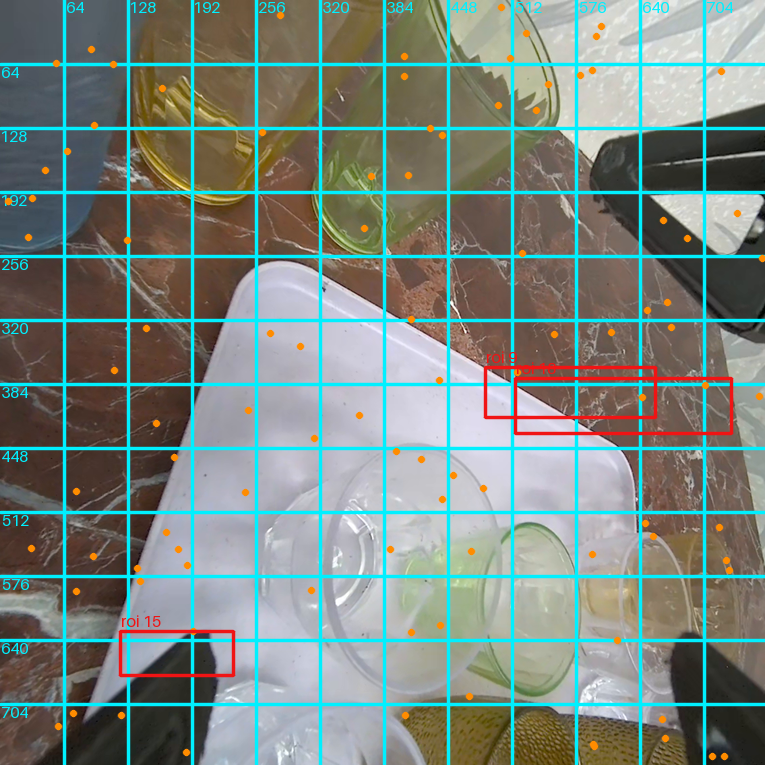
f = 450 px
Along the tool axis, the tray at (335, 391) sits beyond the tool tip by 177mm.
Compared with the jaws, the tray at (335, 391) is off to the left.
